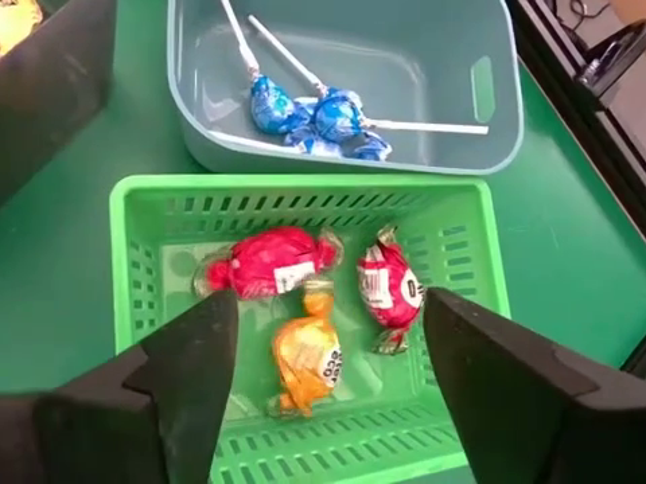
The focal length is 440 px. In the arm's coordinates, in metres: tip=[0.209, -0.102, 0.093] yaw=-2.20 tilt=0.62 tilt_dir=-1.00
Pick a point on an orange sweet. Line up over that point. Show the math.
Orange sweet: pixel (308, 356)
Going straight down, the gripper lands at: (257, 323)
Error right in the image ≈ 0.018 m
Error up in the image ≈ -0.014 m
Image right, in the arm's axes = (cos(yaw), sin(yaw)) = (cos(-2.20), sin(-2.20)) = (-0.589, -0.808)
Image up, in the arm's axes = (-sin(yaw), cos(yaw)) = (0.808, -0.589)
Move = error right × image right + error up × image up = 0.018 × (-0.589, -0.808) + (-0.014) × (0.808, -0.589) = (-0.022, -0.006) m
New position = tip + move = (0.209, -0.102) + (-0.022, -0.006) = (0.187, -0.108) m
Length of the move = √((-0.022)² + (-0.006)²) = 0.023 m
Already lined up (within 0.02 m)? 0.023 ≥ 0.02, so no
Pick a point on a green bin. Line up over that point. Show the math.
Green bin: pixel (382, 386)
Going straight down, the gripper lands at: (257, 323)
Error right in the image ≈ 0.062 m
Error up in the image ≈ -0.029 m
Image right, in the arm's axes = (cos(yaw), sin(yaw)) = (cos(-2.20), sin(-2.20)) = (-0.589, -0.808)
Image up, in the arm's axes = (-sin(yaw), cos(yaw)) = (0.808, -0.589)
Move = error right × image right + error up × image up = 0.062 × (-0.589, -0.808) + (-0.029) × (0.808, -0.589) = (-0.060, -0.033) m
New position = tip + move = (0.209, -0.102) + (-0.060, -0.033) = (0.149, -0.135) m
Length of the move = √((-0.060)² + (-0.033)²) = 0.068 m
Already lined up (within 0.02 m)? 0.068 ≥ 0.02, so no
